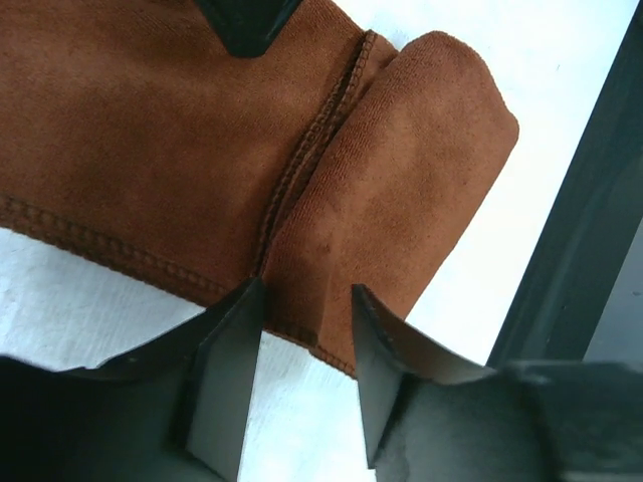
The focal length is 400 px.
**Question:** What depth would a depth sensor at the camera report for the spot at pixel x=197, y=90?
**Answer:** about 6.2 inches

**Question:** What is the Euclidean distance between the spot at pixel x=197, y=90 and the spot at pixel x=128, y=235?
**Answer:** about 2.5 inches

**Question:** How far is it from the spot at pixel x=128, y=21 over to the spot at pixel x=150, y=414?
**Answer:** about 5.7 inches

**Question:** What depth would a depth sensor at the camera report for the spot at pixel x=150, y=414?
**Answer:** about 2.1 inches

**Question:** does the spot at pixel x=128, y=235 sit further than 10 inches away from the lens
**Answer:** nope

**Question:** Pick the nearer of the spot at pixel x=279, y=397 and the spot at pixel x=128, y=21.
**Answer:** the spot at pixel x=128, y=21

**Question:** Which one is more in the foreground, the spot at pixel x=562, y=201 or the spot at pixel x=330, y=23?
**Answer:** the spot at pixel x=330, y=23

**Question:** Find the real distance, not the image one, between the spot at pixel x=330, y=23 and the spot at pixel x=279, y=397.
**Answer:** about 7.4 inches

